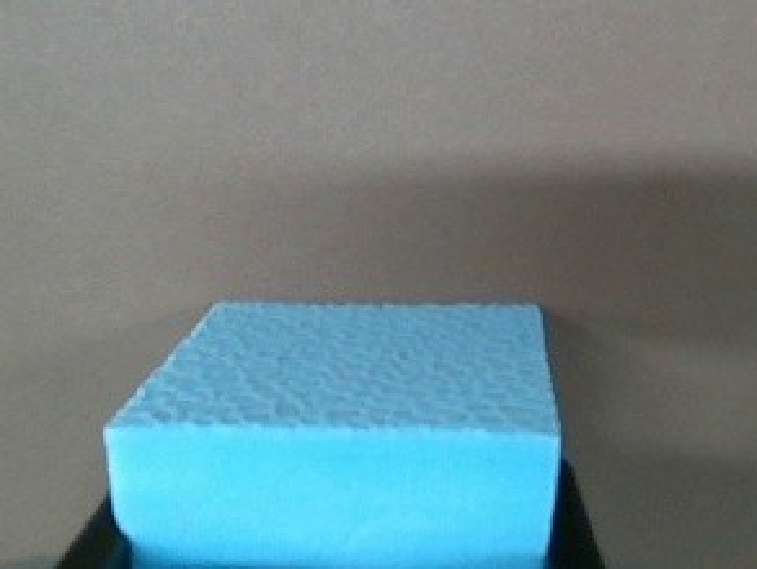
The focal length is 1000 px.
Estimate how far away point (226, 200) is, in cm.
18.2
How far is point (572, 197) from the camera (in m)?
0.178
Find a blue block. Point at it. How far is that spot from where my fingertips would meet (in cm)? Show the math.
Where the fingertips would meet: at (356, 510), depth ≈ 16.4 cm
Blue block: at (339, 472), depth ≈ 12.7 cm
Ahead = object depth - fingertip depth = 12.7 - 16.4 = -3.7 cm
Right of the fingertips ≈ 0.0 cm
Down from the fingertips ≈ -1.8 cm
Total distance = √(ahead² + right² + down²) = √((-3.7)² + 0.0² + (-1.8)²) = 4.1 cm
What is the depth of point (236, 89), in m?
0.180
